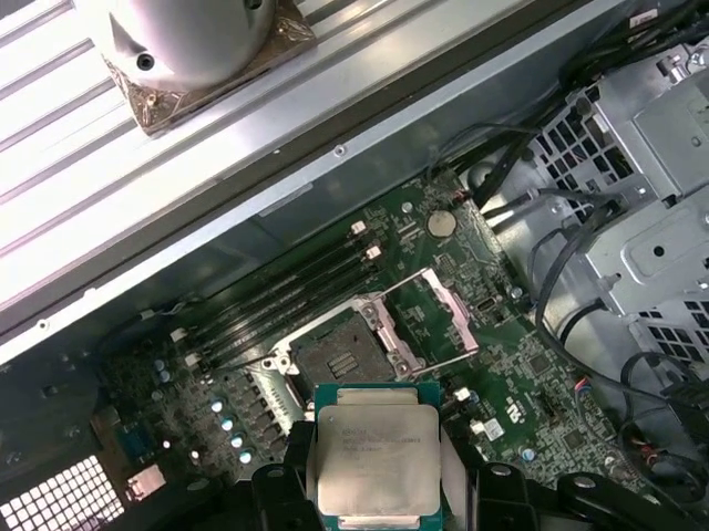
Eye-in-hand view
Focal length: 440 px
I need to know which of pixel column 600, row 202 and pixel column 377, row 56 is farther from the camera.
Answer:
Pixel column 377, row 56 sits farther back.
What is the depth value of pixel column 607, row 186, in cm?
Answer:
27.6 cm from the camera.
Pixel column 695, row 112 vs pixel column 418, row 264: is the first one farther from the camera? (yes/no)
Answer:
No.
